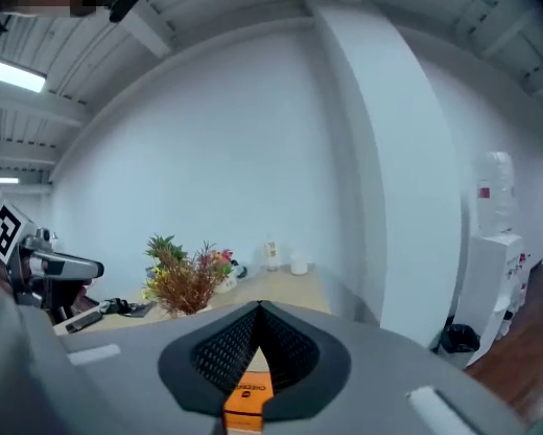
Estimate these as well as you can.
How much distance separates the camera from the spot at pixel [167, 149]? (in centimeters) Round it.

104 cm

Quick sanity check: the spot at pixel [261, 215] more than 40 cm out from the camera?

yep

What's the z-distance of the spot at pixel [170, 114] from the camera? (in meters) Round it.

1.02 m

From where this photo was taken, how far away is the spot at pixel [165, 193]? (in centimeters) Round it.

107 cm

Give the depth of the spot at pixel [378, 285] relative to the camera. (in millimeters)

691 mm

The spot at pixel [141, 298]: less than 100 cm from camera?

yep

